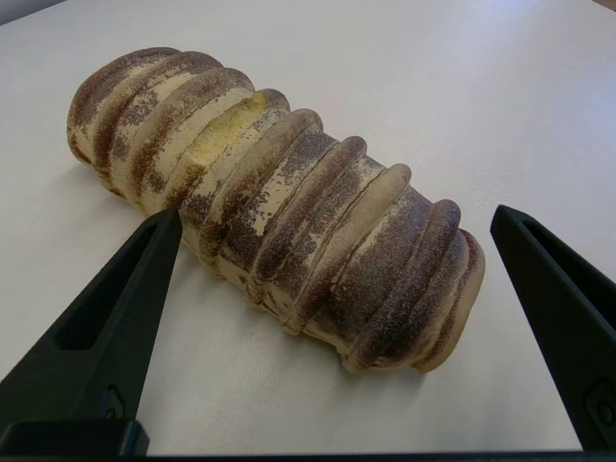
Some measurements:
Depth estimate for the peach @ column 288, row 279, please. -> I can't spot any peach.
Is the long bread @ column 279, row 205 less than 20 cm away from where the picture was taken? Yes or no? -> yes
